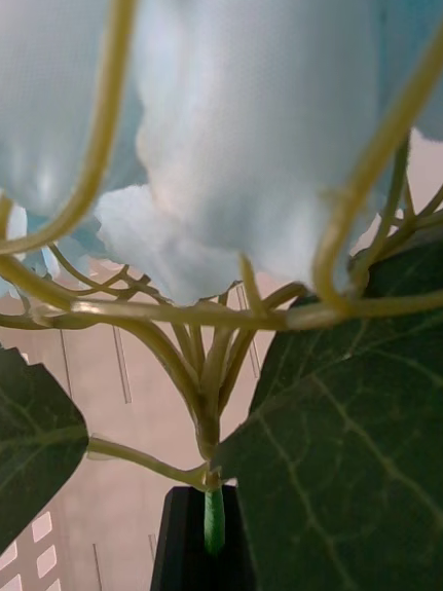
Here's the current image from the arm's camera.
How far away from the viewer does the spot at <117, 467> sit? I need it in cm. That's 32.8 centimeters.
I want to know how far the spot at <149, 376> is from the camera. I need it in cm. Approximately 33.1 centimeters.
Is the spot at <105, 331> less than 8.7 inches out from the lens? no
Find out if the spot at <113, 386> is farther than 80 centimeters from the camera no
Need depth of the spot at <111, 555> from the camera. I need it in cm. I'd estimate 32.0 centimeters.
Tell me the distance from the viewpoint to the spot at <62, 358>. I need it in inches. It's 13.6 inches away.
